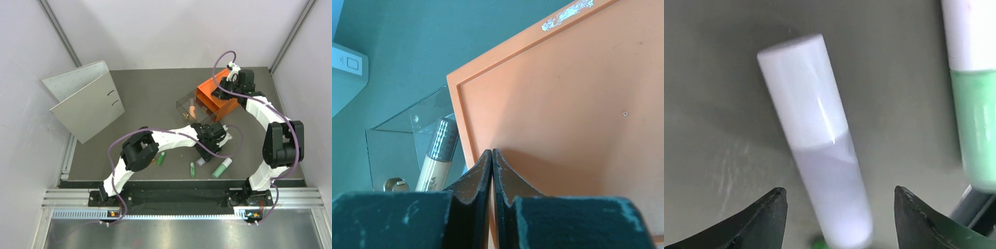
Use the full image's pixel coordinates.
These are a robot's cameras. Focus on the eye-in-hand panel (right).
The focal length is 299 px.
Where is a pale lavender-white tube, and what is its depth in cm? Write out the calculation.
Pixel: (818, 137)
Edges: (793, 155), (851, 138)
Size in pixels = √((851 − 793)² + (155 − 138)²) = 60 px
Physical size ≈ 3.0 cm
Distance from the camera = focal length × physical size / size in pixels = 299 × 3.0 / 60 = 14.9 cm
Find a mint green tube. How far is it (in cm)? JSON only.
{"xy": [982, 87], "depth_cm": 14.2}
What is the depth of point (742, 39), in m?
0.140
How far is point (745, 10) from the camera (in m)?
0.135
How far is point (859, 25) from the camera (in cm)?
14.5
